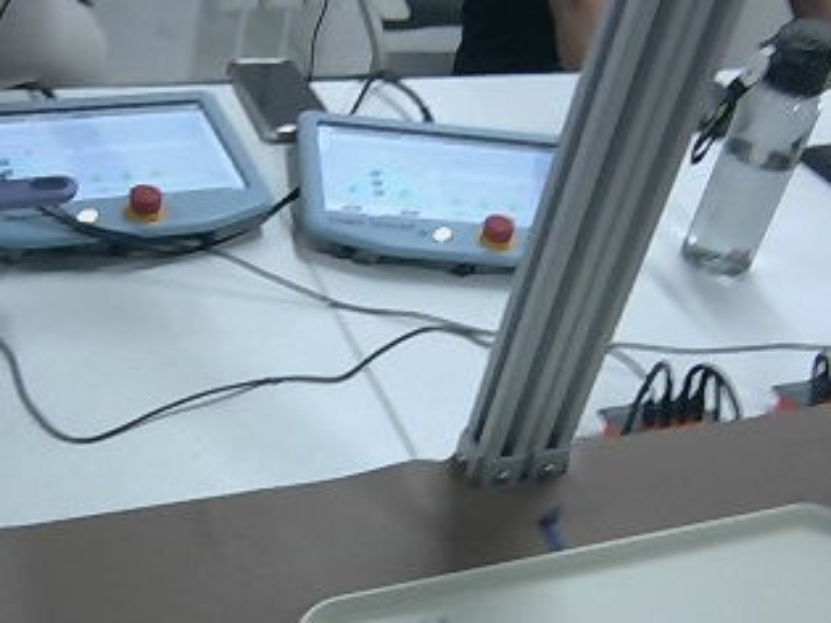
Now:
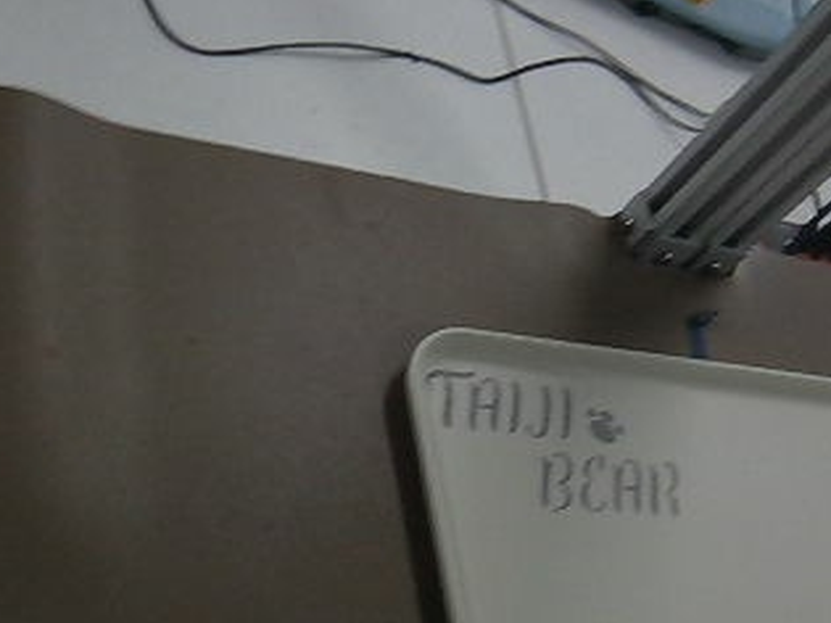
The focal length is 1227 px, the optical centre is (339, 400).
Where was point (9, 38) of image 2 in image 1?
out of view
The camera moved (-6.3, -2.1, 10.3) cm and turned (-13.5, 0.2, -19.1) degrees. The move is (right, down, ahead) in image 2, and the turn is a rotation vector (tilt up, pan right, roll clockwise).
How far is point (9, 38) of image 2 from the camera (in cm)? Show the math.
Match in image 1: out of view, so can't triangulate
Depth ≈ 76.6 cm
